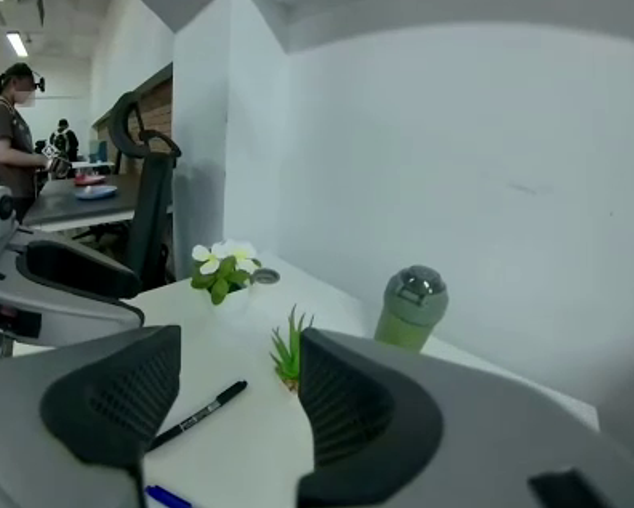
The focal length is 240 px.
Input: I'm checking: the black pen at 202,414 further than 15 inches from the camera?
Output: No.
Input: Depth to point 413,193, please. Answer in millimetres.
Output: 501 millimetres.
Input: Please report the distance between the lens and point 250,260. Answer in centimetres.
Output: Roughly 37.7 centimetres.
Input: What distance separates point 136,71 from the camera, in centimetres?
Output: It's about 100.3 centimetres away.
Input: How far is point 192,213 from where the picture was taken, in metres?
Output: Roughly 0.736 metres from the viewpoint.
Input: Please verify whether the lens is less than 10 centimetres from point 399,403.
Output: Yes.
